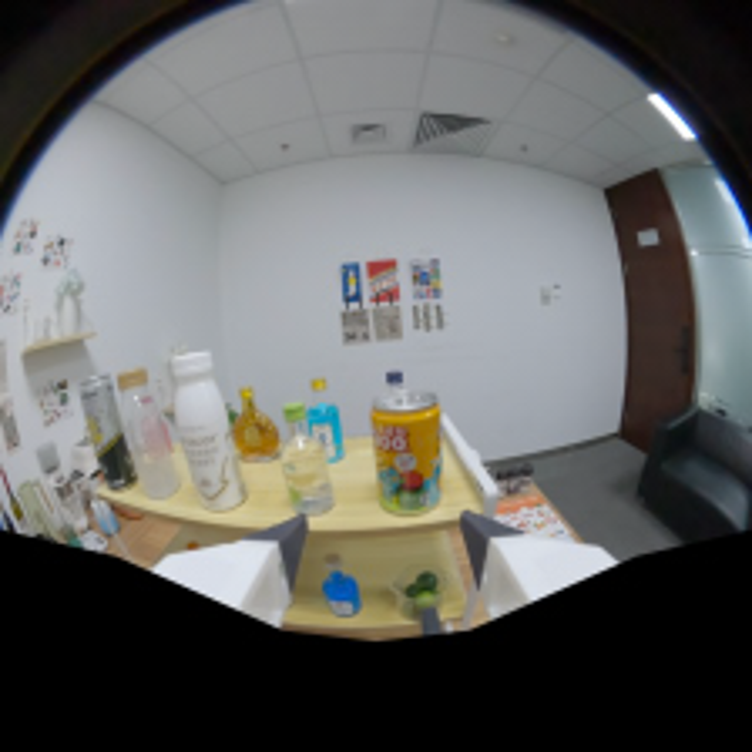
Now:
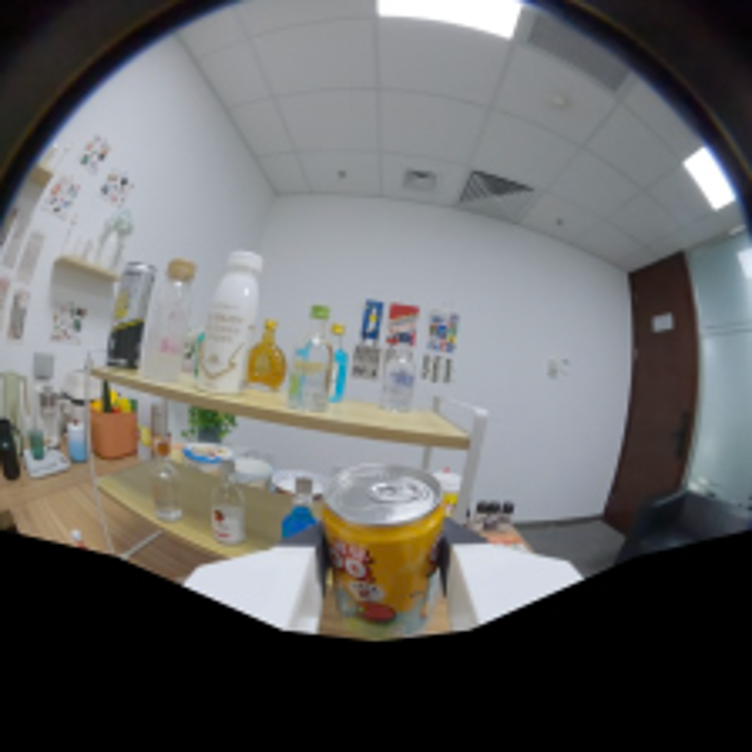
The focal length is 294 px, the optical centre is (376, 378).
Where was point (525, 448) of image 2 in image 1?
[531, 379]
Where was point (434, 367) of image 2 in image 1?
[425, 316]
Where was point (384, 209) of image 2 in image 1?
[337, 169]
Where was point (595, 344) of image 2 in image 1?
[583, 264]
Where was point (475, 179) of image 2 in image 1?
[426, 121]
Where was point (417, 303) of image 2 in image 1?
[394, 256]
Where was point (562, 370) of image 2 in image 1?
[554, 295]
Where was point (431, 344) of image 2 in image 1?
[416, 293]
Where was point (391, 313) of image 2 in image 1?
[369, 272]
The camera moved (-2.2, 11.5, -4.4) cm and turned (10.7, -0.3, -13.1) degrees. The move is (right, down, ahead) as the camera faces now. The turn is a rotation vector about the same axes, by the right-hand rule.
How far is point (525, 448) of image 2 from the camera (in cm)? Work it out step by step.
Match in image 1: (531, 379)
Lens distortion: too large to triangulate
Depth by eye: about 204.3 cm
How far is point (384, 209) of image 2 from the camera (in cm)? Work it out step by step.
Match in image 1: (337, 169)
Lens distortion: too large to triangulate
Depth by eye: about 207.5 cm
